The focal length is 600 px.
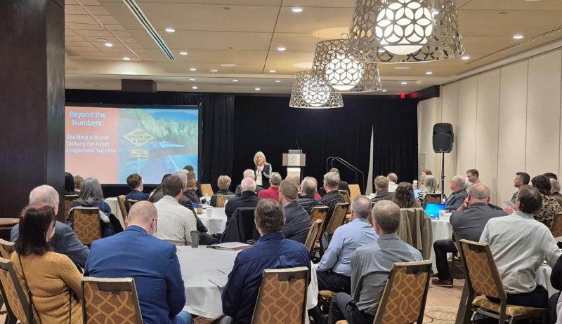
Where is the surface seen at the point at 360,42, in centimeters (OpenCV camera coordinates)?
(65, -98, 492)

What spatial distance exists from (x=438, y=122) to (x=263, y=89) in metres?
4.75

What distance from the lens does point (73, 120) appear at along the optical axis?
48.1ft

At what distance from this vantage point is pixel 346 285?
4676 mm

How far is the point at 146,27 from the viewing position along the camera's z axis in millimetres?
8719

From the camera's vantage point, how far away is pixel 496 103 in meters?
11.6

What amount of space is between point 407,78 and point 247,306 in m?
11.1

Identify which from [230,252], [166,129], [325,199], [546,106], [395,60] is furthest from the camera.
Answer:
[166,129]

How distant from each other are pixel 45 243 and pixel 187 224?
2.01 meters

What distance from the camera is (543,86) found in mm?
9859

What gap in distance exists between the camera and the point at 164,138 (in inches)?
598

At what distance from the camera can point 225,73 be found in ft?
45.4

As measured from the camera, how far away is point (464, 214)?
5.53m

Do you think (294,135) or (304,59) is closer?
(304,59)

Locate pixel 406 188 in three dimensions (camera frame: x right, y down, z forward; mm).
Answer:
(1364, 286, 6543)

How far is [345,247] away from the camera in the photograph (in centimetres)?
460

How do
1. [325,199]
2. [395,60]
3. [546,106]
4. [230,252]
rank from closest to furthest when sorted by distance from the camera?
[230,252]
[395,60]
[325,199]
[546,106]

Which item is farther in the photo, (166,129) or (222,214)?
(166,129)

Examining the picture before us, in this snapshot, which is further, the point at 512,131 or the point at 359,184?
the point at 359,184

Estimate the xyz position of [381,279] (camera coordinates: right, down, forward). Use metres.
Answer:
(0.61, 0.71, 3.63)

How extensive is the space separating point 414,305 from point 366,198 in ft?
4.53

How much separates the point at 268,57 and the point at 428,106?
6.21m

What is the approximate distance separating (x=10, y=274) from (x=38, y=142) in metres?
2.78
